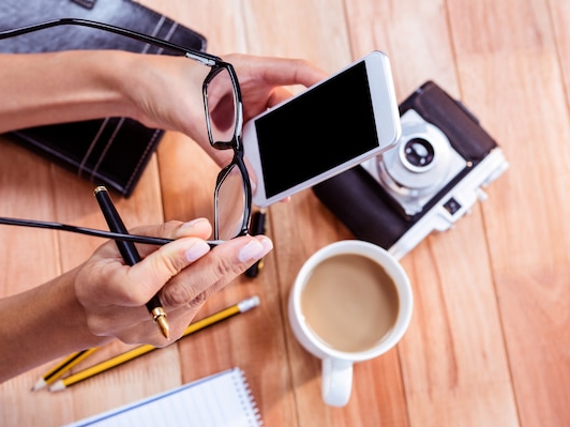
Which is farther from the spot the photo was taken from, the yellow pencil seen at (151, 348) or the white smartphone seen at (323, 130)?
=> the yellow pencil
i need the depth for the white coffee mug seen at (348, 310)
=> approximately 31.2 inches
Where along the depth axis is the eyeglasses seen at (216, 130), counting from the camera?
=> approximately 28.7 inches
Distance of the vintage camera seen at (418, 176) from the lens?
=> approximately 30.6 inches
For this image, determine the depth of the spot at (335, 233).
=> approximately 32.7 inches
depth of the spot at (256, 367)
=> approximately 31.9 inches
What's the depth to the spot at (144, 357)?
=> approximately 31.7 inches
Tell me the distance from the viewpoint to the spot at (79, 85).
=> approximately 30.4 inches
